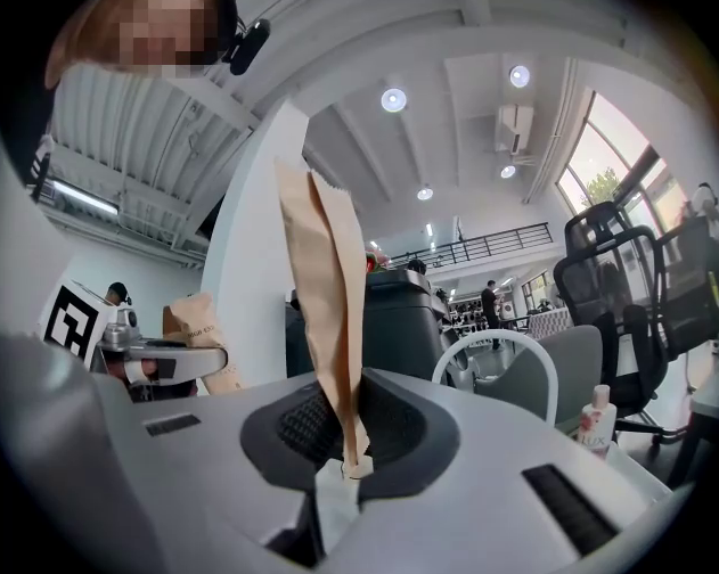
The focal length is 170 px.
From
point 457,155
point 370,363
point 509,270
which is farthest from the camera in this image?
point 509,270

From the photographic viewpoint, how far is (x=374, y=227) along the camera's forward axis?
6680mm

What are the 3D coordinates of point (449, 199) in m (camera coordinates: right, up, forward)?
(3.135, 3.013, 5.202)

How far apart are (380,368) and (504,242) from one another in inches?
251.00

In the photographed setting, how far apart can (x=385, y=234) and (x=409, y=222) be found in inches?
40.36

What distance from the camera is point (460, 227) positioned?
528.3cm

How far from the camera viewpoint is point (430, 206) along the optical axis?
5.562m

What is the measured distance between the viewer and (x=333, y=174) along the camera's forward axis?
504.5 cm

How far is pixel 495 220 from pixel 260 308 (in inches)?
266.93

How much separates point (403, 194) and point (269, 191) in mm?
6280

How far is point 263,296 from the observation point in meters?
0.515

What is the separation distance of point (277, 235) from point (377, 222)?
6.506m

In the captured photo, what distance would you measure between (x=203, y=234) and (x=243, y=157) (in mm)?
2522

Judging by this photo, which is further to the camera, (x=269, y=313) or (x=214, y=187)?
(x=214, y=187)

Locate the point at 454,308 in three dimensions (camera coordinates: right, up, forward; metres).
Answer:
(3.456, -0.782, 5.836)

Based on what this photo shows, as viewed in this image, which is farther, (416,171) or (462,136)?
(416,171)

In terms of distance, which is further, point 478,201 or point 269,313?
point 478,201

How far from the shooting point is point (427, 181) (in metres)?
5.048

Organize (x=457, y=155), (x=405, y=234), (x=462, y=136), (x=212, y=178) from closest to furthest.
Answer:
1. (x=212, y=178)
2. (x=462, y=136)
3. (x=457, y=155)
4. (x=405, y=234)

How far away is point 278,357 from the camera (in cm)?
51.9

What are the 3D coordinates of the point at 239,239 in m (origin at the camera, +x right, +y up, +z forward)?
(-0.371, 0.146, 0.460)

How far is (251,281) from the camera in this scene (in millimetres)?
481

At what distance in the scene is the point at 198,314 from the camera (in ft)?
0.471
